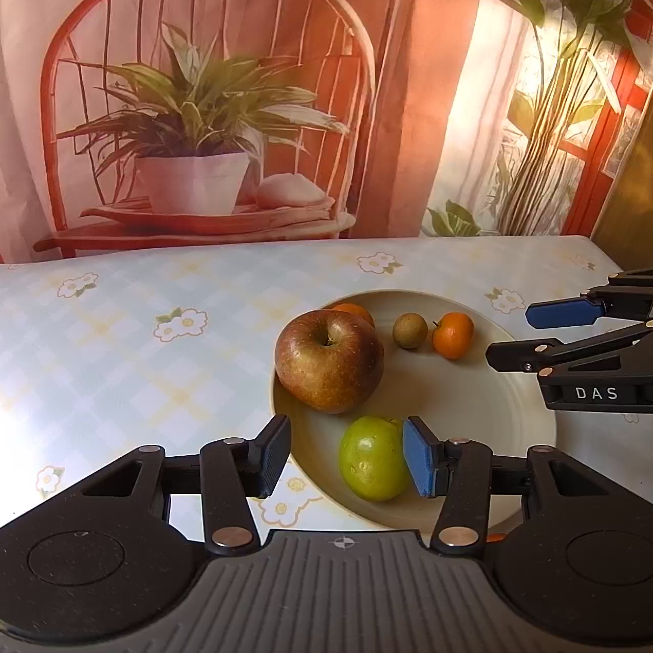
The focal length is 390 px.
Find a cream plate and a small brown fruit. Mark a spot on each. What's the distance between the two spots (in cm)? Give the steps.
Cream plate: at (461, 402), depth ≈ 26.7 cm
Small brown fruit: at (409, 331), depth ≈ 28.6 cm
Offset in the image plane ≈ 6.2 cm
Depth offset = 28.6 - 26.7 = 1.9 cm
Total distance = √(offset in the image plane² + depth offset²) = √(6.2² + 1.9²) = 6.5 cm
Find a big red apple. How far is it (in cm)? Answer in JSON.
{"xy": [330, 368], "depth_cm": 21.2}
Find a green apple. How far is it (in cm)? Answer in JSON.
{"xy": [373, 458], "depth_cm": 18.8}
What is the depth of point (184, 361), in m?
0.268
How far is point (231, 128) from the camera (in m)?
0.382
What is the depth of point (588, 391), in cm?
14.3
